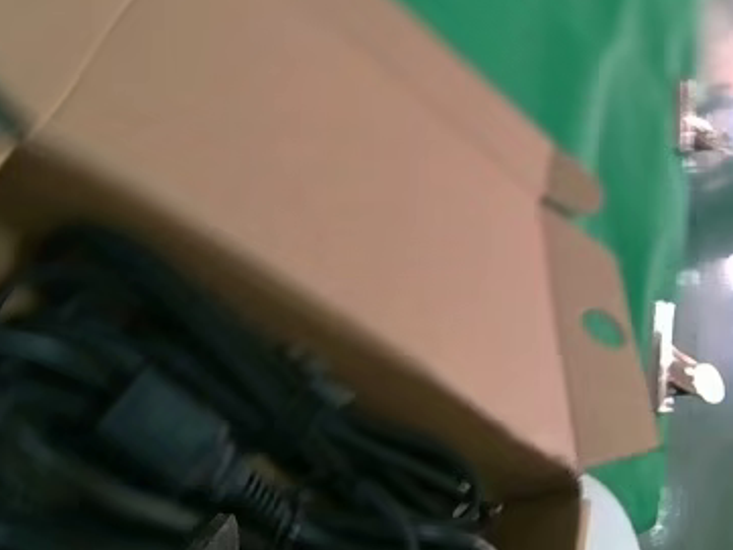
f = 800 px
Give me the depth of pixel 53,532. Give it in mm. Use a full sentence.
The distance between the lens and pixel 53,532 is 218mm.
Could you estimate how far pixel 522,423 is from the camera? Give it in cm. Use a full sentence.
Pixel 522,423 has a depth from the camera of 31.0cm.
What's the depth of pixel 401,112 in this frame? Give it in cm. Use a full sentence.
Pixel 401,112 sits 38.4cm from the camera.
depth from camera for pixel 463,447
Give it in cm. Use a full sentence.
Relative to the camera, pixel 463,447 sits at a depth of 31.4cm.
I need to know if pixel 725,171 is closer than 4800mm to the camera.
yep
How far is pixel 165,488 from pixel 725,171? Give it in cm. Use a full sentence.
Measured point to point, pixel 165,488 and pixel 725,171 are 253.0cm apart.
